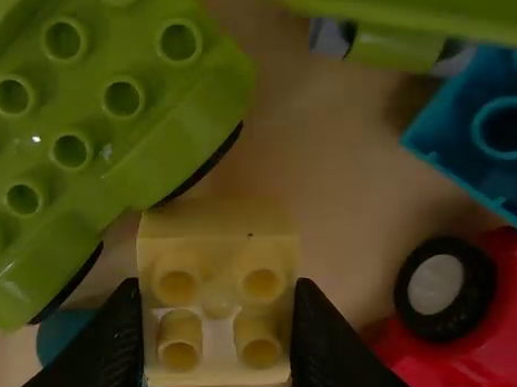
How wide is the pale yellow block at <217, 259>, so I know how far to open the claw?
A) 3.0 cm B) 1.4 cm C) 6.5 cm
-> A)
depth from camera for the pale yellow block at <217, 259>
A) 13.8 cm B) 8.6 cm
-> B)
